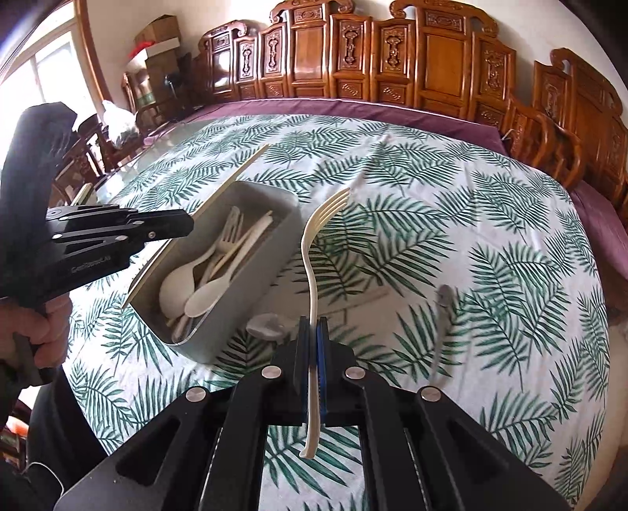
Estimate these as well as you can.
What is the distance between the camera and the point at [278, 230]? Around 23.1 cm
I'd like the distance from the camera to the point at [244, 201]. Around 31.1 cm
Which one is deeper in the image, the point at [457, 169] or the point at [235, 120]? The point at [235, 120]
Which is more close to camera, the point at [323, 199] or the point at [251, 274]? The point at [251, 274]
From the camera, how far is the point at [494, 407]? Around 14.5 cm
